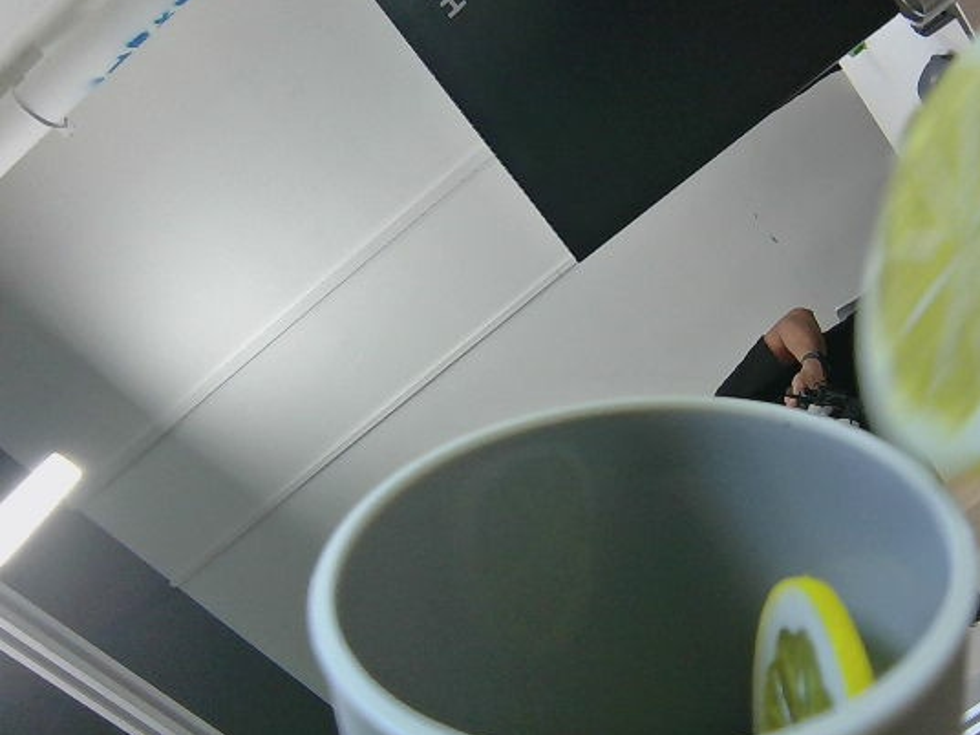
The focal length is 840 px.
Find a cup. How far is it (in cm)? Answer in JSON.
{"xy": [542, 596], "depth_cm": 13.2}
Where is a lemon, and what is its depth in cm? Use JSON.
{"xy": [810, 651], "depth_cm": 12.3}
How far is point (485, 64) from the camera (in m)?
0.679
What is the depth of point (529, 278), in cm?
269.7
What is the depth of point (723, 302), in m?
2.750
